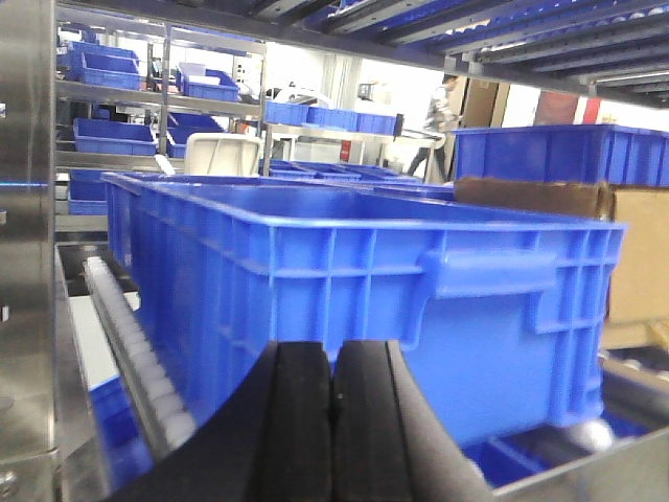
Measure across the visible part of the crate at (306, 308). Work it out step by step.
True size: about 45.5 cm
Endpoints: (141, 294), (599, 333)
Apparent size = sqrt((599 - 141)^2 + (333 - 294)^2) = 460 px
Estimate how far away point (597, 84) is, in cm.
136.7
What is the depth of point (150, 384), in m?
0.474
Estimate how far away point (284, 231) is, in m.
0.271
